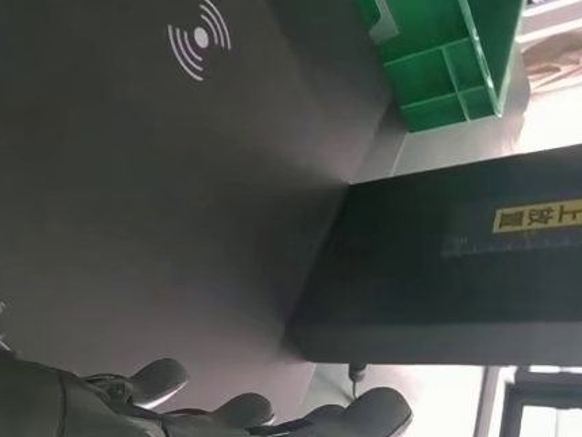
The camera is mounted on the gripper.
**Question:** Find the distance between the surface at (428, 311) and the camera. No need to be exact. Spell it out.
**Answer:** Three hundred twenty-five millimetres

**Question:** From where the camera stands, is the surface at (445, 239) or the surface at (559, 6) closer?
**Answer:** The surface at (445, 239)

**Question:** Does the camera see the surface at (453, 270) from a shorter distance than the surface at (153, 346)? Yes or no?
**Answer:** No

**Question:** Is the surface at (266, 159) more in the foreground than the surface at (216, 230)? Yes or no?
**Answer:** No

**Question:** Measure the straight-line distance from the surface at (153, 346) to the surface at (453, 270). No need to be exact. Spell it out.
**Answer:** One hundred seventy-four millimetres

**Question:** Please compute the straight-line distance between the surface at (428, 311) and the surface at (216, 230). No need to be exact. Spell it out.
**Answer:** One hundred twenty-five millimetres

